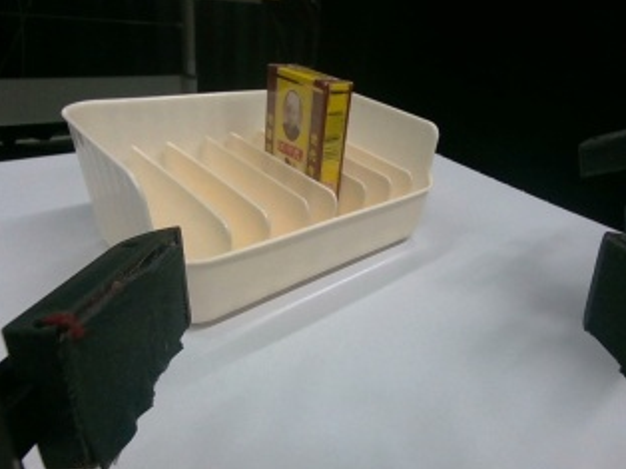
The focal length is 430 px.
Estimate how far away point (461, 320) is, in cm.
28.5
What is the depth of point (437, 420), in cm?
21.5
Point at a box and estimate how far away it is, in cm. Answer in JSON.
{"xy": [308, 118], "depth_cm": 28.0}
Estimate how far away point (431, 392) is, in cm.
23.0
